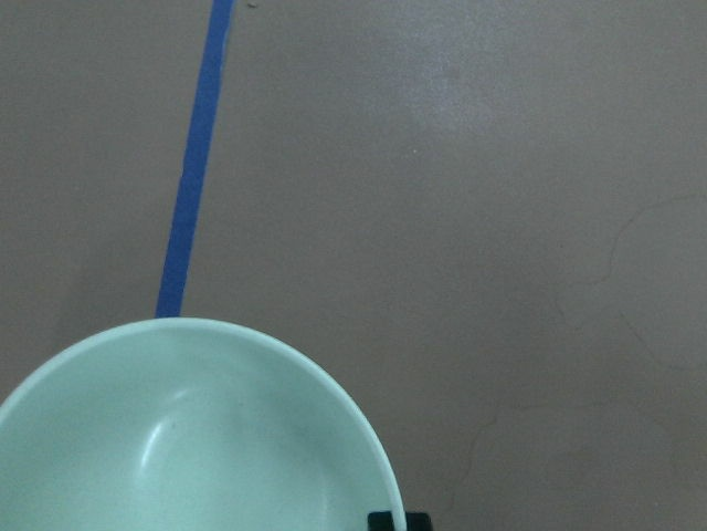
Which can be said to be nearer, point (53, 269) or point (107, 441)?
point (107, 441)

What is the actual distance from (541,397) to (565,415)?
0.012m

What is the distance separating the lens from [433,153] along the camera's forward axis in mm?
229

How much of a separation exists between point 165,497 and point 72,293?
0.330 feet

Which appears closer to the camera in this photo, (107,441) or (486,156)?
(107,441)

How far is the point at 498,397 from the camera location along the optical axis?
220 millimetres

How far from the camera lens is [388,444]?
0.721 feet

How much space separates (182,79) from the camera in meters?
0.235

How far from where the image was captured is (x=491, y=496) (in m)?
0.216

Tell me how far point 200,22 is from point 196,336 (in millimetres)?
152

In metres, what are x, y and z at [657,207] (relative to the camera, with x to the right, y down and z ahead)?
(0.134, -0.025, 0.224)

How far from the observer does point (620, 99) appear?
228 millimetres

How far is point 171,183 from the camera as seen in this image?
0.231 metres

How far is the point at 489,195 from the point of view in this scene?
0.227 metres

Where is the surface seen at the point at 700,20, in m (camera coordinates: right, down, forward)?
(0.158, -0.111, 0.230)

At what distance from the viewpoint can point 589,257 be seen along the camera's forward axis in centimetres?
22.3

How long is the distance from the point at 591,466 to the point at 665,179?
5.07 inches

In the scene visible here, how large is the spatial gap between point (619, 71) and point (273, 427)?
21.5cm

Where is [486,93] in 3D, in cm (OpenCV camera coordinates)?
(6.0, -7.7, 23.1)

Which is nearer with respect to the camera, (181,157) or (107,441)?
(107,441)

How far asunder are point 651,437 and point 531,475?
0.054 meters
